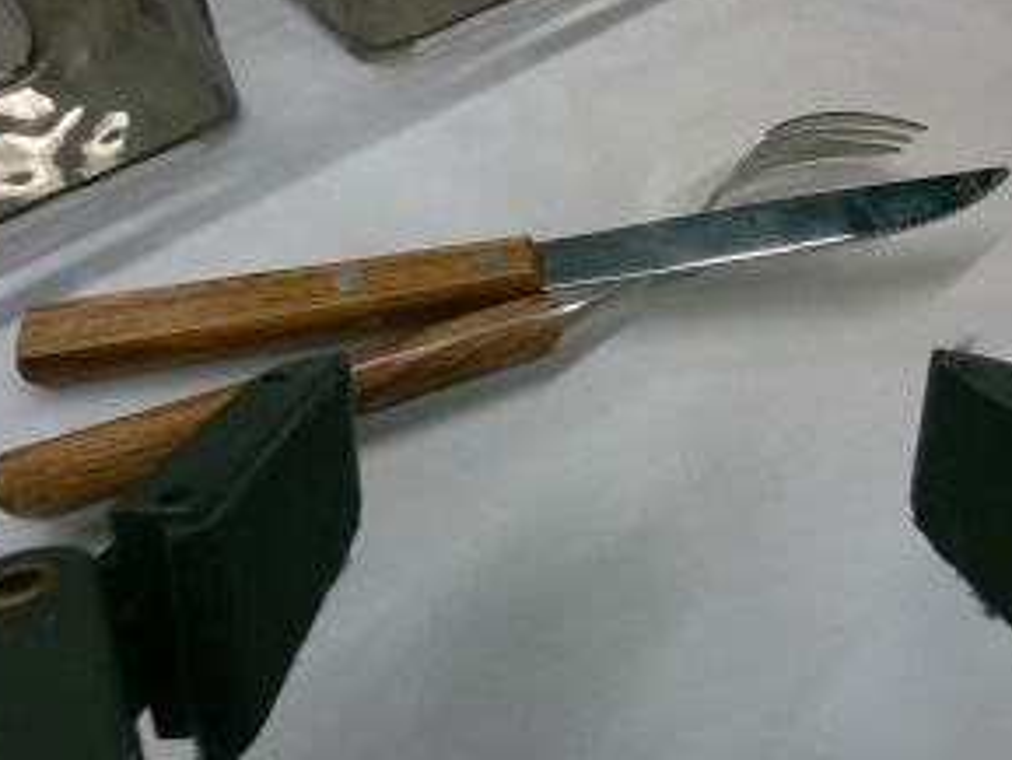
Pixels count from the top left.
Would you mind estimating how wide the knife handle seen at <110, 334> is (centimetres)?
1.4 centimetres.
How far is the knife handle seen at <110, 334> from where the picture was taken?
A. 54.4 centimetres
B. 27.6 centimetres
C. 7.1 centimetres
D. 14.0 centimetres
D
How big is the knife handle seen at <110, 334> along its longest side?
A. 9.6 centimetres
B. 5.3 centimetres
A
